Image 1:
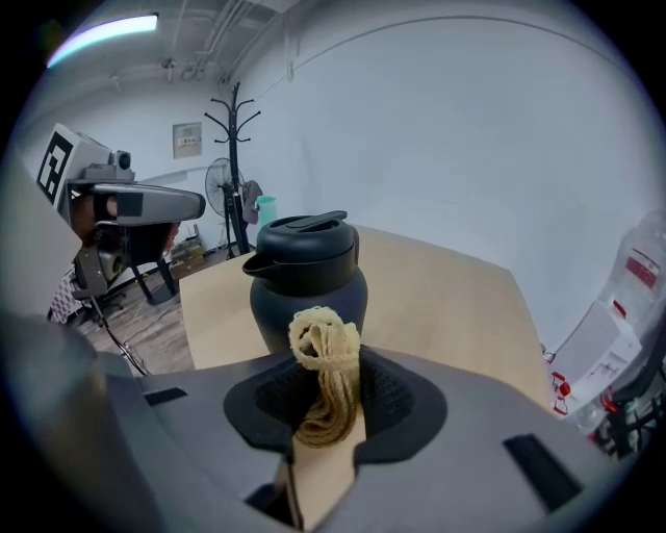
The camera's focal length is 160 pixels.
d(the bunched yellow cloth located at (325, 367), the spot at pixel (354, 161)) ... 116 cm
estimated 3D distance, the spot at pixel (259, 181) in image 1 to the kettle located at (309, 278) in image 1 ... 223 cm
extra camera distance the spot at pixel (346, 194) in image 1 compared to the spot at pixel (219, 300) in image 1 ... 71 cm
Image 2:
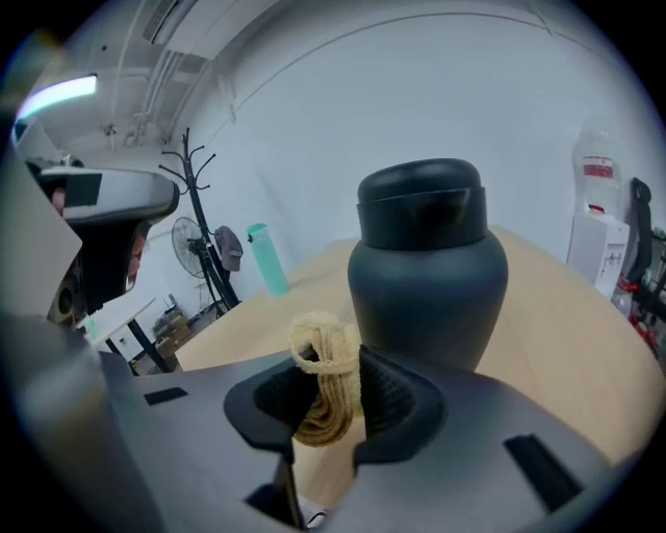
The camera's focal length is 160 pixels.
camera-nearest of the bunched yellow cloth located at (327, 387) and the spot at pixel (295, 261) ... The bunched yellow cloth located at (327, 387)
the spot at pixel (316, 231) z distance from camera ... 119 cm
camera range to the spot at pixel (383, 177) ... 9 cm
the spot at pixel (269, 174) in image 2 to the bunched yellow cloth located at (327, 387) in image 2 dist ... 146 cm
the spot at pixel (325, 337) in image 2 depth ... 9 cm
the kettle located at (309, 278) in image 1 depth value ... 12 cm
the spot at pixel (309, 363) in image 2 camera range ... 8 cm
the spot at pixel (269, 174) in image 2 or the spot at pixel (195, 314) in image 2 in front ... The spot at pixel (269, 174) in image 2
